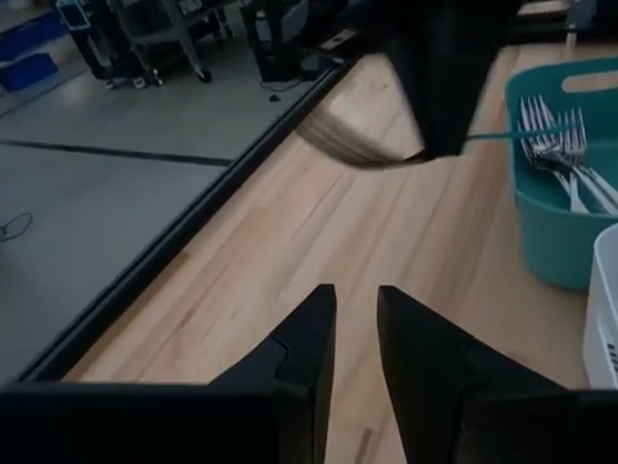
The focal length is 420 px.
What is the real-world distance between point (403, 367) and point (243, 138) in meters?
2.55

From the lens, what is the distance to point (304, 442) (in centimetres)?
4.9

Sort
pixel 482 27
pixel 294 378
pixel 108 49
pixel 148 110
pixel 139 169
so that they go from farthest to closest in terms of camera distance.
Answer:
1. pixel 108 49
2. pixel 148 110
3. pixel 139 169
4. pixel 482 27
5. pixel 294 378

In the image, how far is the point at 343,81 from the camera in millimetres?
645

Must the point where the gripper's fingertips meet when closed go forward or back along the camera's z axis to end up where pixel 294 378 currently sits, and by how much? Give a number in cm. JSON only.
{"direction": "back", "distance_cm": 4.9}

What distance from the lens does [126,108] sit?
350.5cm

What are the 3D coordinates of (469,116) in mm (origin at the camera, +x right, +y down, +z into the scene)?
(72, -52, 184)

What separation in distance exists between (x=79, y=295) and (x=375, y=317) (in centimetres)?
178.2

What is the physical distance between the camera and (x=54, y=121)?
3.66m

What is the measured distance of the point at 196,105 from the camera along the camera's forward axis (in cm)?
318.0

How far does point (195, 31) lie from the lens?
3.86 meters

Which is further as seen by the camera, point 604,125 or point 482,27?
point 604,125

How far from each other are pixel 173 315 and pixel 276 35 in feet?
9.91

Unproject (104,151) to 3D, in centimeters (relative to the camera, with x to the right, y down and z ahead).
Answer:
(-139.7, -55.1, 290.3)

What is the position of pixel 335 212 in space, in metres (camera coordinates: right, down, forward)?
(0.026, -0.019, 0.407)

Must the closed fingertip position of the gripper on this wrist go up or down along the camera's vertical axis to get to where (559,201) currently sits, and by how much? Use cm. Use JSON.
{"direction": "up", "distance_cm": 4.5}

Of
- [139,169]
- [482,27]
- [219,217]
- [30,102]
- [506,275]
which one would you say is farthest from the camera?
[30,102]

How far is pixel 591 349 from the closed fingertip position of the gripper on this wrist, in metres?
0.18

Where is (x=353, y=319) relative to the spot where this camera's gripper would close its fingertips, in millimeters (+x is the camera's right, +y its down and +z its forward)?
(19, 44, 197)

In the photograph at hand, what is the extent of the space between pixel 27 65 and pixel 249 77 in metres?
2.85

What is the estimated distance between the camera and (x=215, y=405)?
1.35 inches

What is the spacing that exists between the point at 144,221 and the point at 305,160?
1.77 metres

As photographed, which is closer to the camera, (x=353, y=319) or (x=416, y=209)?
(x=353, y=319)

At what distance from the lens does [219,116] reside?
2.90m

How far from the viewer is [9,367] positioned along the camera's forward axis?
154.4 centimetres

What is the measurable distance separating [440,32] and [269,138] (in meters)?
0.38

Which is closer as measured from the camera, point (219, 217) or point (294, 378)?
point (294, 378)
